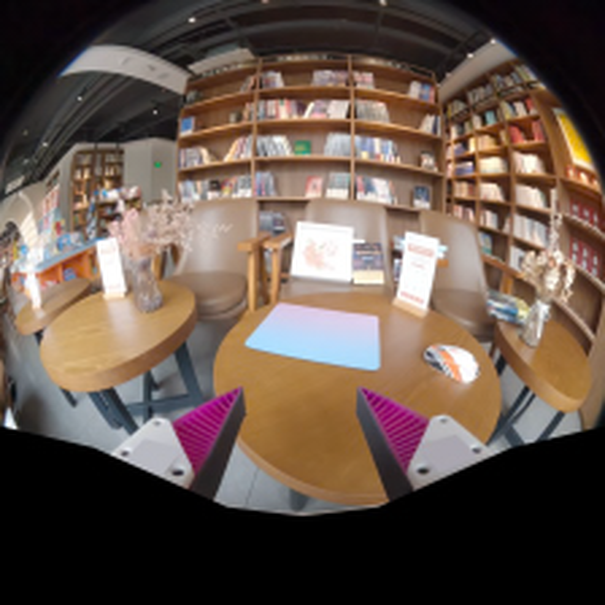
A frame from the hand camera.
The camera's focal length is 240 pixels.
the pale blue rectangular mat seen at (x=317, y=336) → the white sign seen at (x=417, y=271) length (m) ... 0.3
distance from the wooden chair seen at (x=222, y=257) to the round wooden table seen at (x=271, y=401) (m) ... 1.0
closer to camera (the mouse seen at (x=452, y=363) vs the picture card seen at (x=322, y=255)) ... mouse
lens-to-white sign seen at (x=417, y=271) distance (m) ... 0.6
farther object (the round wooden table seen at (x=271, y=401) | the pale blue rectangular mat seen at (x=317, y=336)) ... pale blue rectangular mat
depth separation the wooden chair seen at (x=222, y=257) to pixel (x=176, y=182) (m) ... 0.7
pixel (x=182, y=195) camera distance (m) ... 2.0
